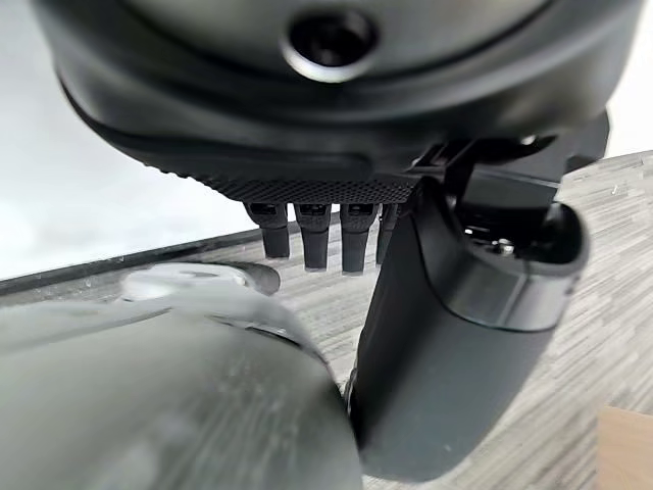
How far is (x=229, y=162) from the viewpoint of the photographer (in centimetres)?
6.1

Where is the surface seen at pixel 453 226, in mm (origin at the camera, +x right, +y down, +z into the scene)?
(20, -5, 54)

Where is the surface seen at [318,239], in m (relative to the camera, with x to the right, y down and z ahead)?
(-0.011, -0.009, 0.157)

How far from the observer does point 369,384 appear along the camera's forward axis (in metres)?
0.076

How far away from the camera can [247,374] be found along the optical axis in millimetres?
91

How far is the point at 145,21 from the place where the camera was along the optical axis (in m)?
0.041

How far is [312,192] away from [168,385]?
2.49 inches

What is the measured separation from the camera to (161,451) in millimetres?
66

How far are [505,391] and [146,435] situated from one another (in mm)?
78

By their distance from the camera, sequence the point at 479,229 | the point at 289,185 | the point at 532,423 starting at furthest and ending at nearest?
the point at 532,423 → the point at 289,185 → the point at 479,229

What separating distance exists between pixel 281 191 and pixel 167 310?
0.067 metres

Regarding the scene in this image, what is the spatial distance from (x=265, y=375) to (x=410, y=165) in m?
0.071

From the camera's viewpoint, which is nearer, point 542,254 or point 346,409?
point 542,254

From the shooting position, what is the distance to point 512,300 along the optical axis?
0.054m

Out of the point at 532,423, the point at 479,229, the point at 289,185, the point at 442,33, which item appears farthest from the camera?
the point at 532,423

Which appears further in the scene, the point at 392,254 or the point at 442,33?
the point at 392,254

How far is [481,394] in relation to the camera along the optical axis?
0.064 meters

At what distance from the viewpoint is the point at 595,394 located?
111.3cm

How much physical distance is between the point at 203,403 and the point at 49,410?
1.26 inches

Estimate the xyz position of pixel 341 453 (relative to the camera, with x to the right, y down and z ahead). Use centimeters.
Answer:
(0.0, 5.0, 7.8)

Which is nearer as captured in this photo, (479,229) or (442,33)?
(442,33)

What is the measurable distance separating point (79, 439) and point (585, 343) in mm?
1403

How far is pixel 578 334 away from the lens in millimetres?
1073
